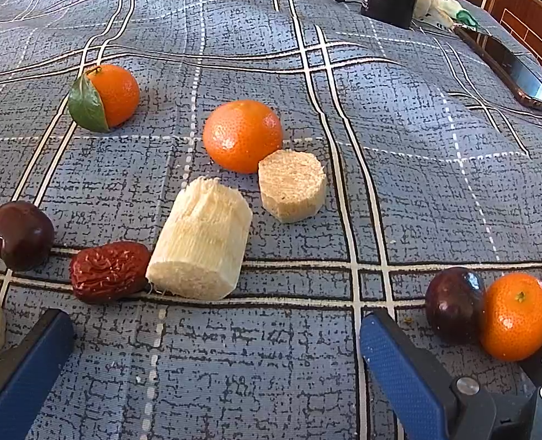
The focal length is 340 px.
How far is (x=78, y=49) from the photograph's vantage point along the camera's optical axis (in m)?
0.194

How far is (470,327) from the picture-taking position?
10.4 centimetres

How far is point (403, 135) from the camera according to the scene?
0.609 feet

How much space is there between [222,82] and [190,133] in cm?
4.4

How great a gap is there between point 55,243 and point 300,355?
0.341 ft

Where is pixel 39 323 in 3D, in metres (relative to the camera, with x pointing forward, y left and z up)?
(0.083, 0.070, -0.033)

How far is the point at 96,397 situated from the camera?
3.47 inches

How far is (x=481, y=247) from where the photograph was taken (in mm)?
146

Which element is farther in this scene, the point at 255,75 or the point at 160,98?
the point at 255,75

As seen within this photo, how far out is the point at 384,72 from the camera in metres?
0.191

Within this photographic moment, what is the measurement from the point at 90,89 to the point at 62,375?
0.404 ft

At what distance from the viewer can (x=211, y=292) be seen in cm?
10.4

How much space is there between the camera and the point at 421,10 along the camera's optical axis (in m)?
0.310

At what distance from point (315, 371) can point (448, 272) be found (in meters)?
0.061

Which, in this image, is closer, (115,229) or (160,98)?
(115,229)

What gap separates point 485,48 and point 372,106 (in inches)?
9.57

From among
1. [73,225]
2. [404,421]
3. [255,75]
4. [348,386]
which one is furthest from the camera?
[255,75]

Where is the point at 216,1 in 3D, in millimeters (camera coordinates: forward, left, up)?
(225, 37, 172)

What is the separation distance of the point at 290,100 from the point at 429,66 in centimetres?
15.4

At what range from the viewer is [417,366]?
7.9cm

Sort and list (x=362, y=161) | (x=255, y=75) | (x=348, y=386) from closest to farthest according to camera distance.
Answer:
(x=348, y=386) < (x=362, y=161) < (x=255, y=75)

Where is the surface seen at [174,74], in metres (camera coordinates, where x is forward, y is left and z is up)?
(0.181, 0.054, 0.086)

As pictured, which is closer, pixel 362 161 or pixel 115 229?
pixel 115 229
